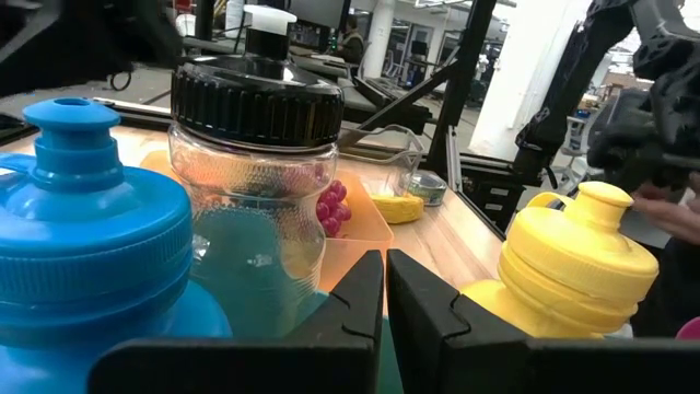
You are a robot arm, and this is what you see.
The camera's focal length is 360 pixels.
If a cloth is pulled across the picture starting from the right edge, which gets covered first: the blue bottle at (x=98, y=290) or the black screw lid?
the black screw lid
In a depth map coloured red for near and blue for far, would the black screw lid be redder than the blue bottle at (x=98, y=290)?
no
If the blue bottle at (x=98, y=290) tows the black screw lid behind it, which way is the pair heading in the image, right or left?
left
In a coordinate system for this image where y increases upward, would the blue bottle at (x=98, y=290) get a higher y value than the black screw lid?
no
